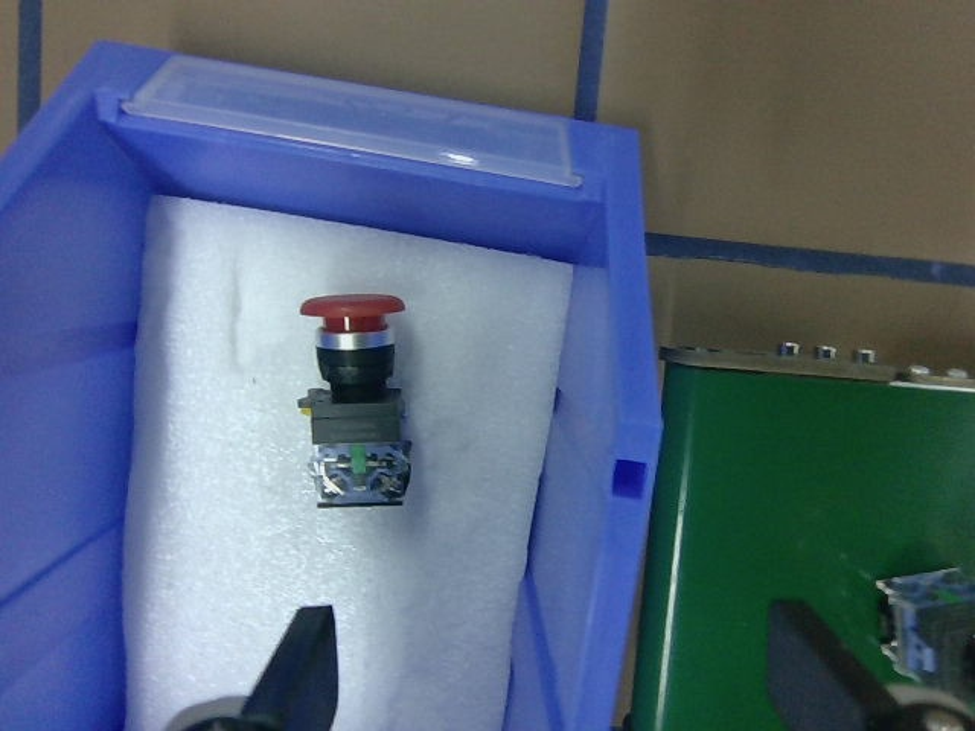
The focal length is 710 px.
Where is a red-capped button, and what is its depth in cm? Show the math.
Pixel: (346, 312)
Endpoints: (305, 315), (399, 311)
Span in the image = sqrt((399 - 305)**2 + (315 - 311)**2) = 94 px
Physical span ~ 3.4 cm
Depth = focal length * physical span / span in the image = 710 * 3.4 / 94 = 25.7 cm
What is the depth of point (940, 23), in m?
0.31
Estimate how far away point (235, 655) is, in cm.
30.1
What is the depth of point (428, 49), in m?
0.30
